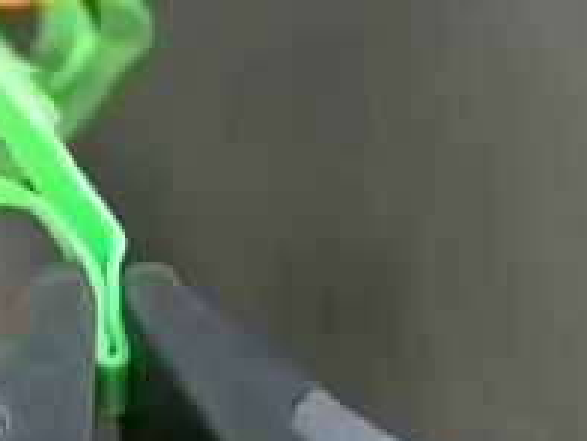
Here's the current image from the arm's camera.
Which is nearer in depth, the spot at pixel (445, 424) or the spot at pixel (233, 433)?
the spot at pixel (233, 433)

Give an estimate of the distance between the spot at pixel (233, 433) and the spot at pixel (260, 305). Round it.
11 centimetres

What's the camera depth reading for the spot at pixel (326, 207)? Round it.
18 centimetres

depth from camera for the spot at pixel (350, 367)
Round it.
18 centimetres

